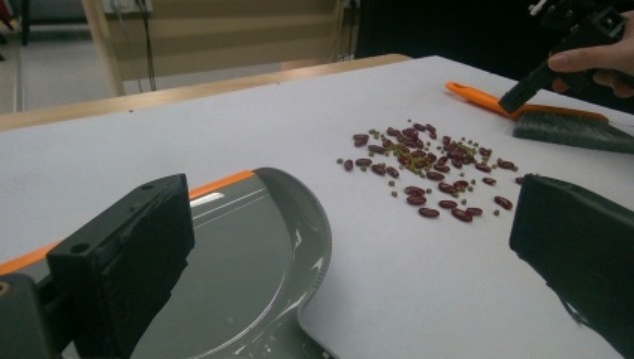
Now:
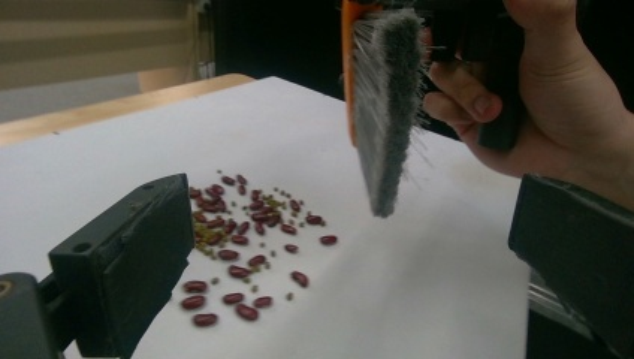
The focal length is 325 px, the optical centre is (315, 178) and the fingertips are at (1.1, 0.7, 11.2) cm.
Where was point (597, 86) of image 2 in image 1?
out of view
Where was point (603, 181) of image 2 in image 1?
out of view
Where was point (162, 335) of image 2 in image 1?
[397, 216]
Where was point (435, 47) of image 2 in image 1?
out of view
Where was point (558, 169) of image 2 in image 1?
out of view
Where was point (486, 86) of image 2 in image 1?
out of view
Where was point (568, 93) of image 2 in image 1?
out of view
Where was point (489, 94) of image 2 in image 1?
out of view
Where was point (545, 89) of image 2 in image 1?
out of view
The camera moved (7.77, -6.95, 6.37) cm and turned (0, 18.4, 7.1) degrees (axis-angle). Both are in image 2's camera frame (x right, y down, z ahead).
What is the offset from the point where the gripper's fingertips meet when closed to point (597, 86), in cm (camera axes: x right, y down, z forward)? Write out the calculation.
Match in image 1: out of view, so can't triangulate
Estimated depth ≈ 16.9 cm
Right of the camera ≈ 14.8 cm
Down from the camera ≈ -4.9 cm
From the fingertips = (right, down, depth) − fingertips = (14.8, -4.9, 16.9) − (1.1, 0.7, 11.2) = (13.7, -5.6, 5.7) cm
Is that point where the fingertips would close? no
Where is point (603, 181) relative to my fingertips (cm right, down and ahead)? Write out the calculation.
Match in image 1: out of view, so can't triangulate
Estimated depth ≈ 18.9 cm
Right of the camera ≈ 17.0 cm
Down from the camera ≈ 0.2 cm
From the fingertips = (right, down, depth) − fingertips = (17.0, 0.2, 18.9) − (1.1, 0.7, 11.2) = (15.9, -0.5, 7.7) cm
Is that point where the fingertips would close? no
